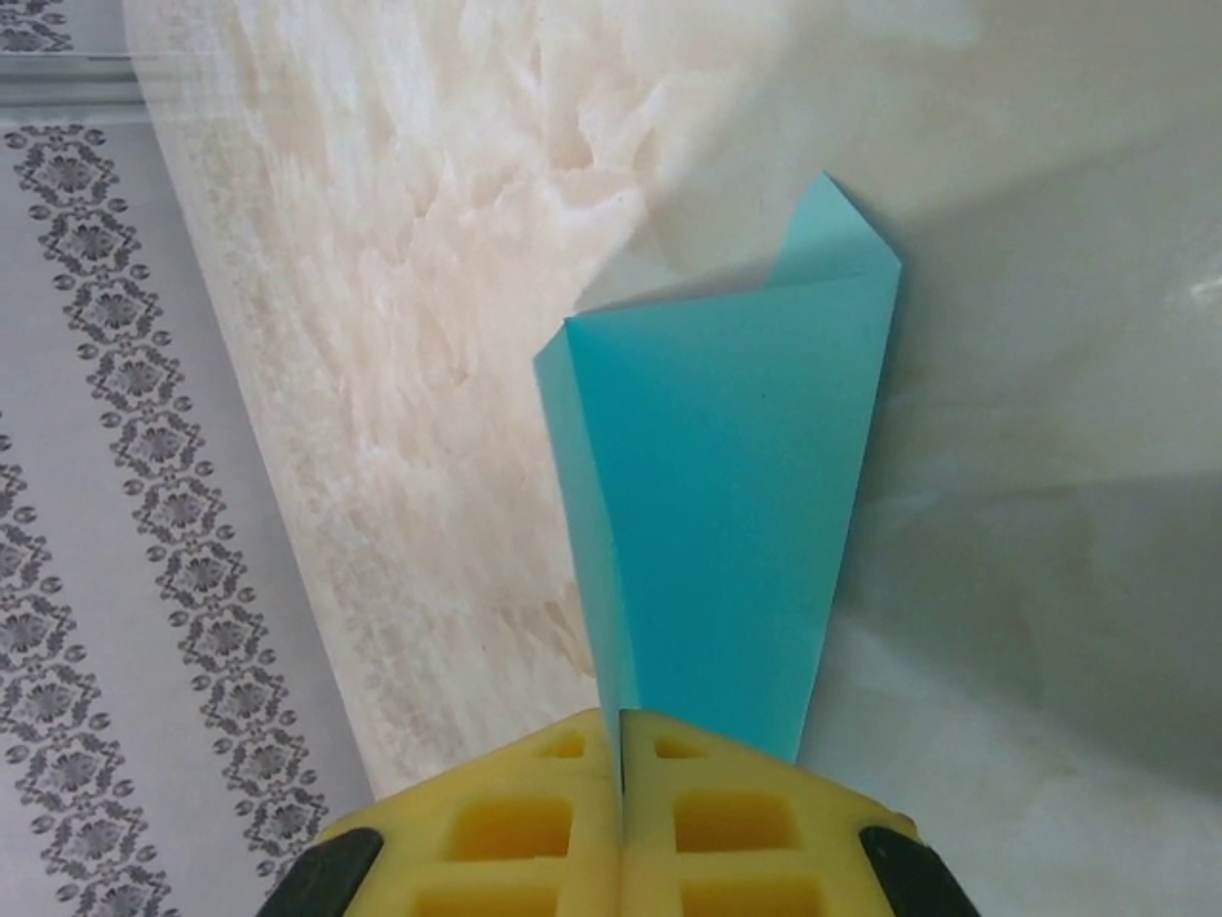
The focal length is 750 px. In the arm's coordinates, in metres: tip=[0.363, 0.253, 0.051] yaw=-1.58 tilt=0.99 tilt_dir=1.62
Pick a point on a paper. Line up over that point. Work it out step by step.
Paper: pixel (711, 419)
Going straight down, the gripper lands at: (820, 640)
Gap right in the image: about -0.022 m
Gap up in the image: about 0.028 m
Image right, in the arm's axes = (cos(yaw), sin(yaw)) = (cos(-1.58), sin(-1.58)) = (-0.009, -1.000)
Image up, in the arm's axes = (-sin(yaw), cos(yaw)) = (1.000, -0.009)
Move = gap right * image right + gap up * image up = -0.022 * (-0.009, -1.000) + 0.028 * (1.000, -0.009) = (0.028, 0.022) m
Target = tip + move = (0.363, 0.253) + (0.028, 0.022) = (0.391, 0.275) m
Distance to move = sqrt(0.028^2 + 0.022^2) = 0.036 m
Lined up to begin with (within 0.02 m)? 0.036 >= 0.02, so no
